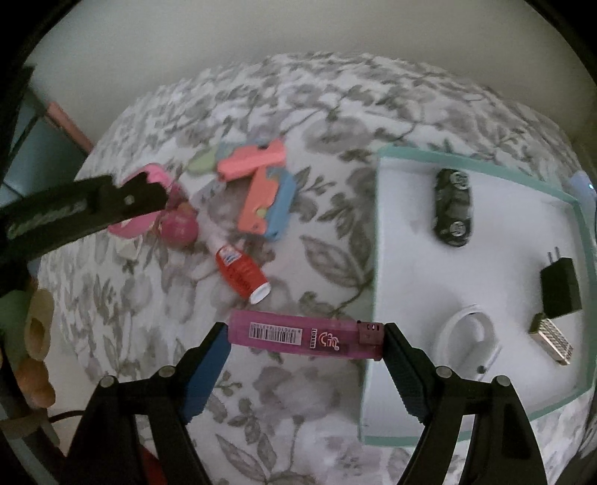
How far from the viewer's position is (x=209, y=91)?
0.333 m

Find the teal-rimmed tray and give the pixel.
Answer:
(582, 231)

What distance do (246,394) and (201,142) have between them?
31.2 cm

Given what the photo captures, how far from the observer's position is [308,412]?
0.489 feet

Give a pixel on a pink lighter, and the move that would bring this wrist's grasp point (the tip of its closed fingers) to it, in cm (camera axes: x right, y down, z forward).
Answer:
(306, 336), offset (0.1, -0.2, -2.4)

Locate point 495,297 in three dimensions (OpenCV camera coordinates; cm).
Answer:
(16.4, 2.9, 14.2)

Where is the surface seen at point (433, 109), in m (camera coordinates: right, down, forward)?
(0.171, -0.200, 0.214)

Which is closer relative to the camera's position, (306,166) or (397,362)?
(397,362)

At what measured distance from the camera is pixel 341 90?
0.832ft

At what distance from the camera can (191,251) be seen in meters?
0.214

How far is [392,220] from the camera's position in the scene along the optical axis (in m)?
0.182

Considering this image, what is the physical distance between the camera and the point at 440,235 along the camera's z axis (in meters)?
0.159

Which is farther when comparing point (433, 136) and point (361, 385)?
point (433, 136)

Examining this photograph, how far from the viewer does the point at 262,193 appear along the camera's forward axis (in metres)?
0.194

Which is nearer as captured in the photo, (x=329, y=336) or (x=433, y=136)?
(x=329, y=336)

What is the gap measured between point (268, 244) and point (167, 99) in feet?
1.700

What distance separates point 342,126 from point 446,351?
0.789 feet

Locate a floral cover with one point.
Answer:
(299,429)

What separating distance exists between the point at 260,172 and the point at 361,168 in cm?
9.7

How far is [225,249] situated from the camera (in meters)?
0.185
